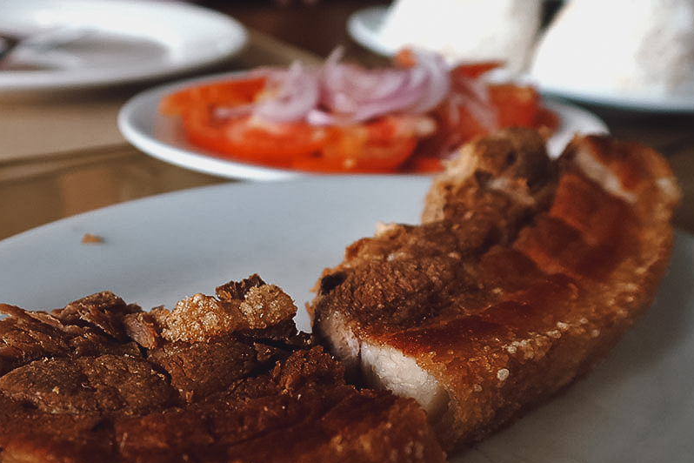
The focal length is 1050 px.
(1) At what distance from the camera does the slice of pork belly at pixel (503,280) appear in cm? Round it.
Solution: 26 centimetres
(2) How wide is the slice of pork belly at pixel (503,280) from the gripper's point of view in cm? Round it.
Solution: 6 centimetres
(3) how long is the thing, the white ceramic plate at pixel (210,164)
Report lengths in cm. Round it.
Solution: 17 centimetres
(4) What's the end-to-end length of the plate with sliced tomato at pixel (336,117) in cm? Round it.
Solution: 17 centimetres
